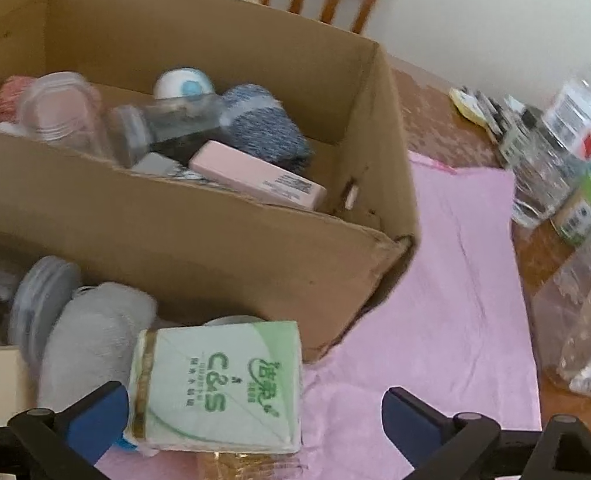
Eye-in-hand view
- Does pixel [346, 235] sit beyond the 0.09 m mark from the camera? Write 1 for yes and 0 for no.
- 1
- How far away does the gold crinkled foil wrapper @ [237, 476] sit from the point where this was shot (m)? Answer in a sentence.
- The range from the camera to the gold crinkled foil wrapper @ [237, 476] is 0.158 m.
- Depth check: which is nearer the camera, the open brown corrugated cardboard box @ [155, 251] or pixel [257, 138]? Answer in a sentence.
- Weighing the open brown corrugated cardboard box @ [155, 251] against pixel [257, 138] for camera distance, the nearer is the open brown corrugated cardboard box @ [155, 251].
